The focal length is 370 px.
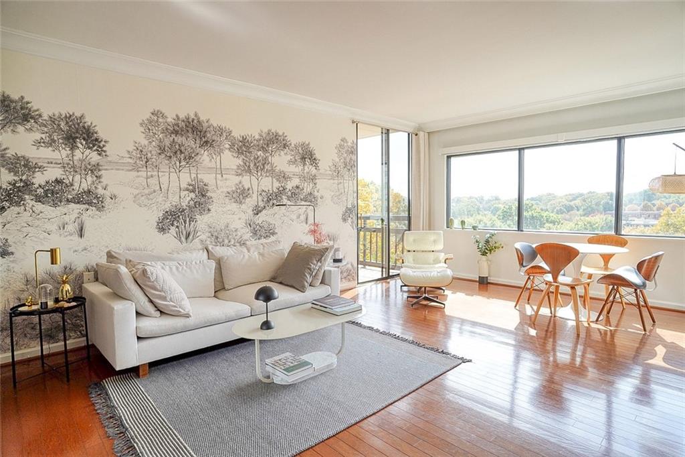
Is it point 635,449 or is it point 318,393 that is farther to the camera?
point 318,393

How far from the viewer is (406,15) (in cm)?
274

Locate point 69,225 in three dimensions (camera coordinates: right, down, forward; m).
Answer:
(-2.41, -0.03, 3.26)

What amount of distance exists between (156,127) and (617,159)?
567 cm

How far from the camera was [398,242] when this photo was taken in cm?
644

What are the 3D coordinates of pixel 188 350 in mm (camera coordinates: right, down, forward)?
(-1239, 981, 2963)

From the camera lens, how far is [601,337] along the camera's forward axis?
3.57 meters

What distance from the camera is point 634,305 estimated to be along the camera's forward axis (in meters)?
4.47

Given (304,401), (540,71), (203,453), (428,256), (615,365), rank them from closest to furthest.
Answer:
(203,453)
(304,401)
(615,365)
(540,71)
(428,256)

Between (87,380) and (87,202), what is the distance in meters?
1.55

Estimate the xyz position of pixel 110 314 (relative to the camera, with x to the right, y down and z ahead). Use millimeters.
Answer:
(-1664, 615, 2639)

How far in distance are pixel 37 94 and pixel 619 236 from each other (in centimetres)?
640

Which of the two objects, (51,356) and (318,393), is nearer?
(318,393)

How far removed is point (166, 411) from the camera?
232 cm

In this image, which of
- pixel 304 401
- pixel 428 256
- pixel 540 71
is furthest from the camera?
pixel 428 256

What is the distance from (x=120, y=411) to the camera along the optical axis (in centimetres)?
230

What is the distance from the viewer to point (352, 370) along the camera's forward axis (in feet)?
9.47

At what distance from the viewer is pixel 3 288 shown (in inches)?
118

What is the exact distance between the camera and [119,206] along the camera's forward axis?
3512 mm

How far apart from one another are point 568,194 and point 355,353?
417 centimetres

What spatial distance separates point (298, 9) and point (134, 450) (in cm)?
294

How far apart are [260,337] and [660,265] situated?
16.4ft

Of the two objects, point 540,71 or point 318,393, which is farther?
point 540,71
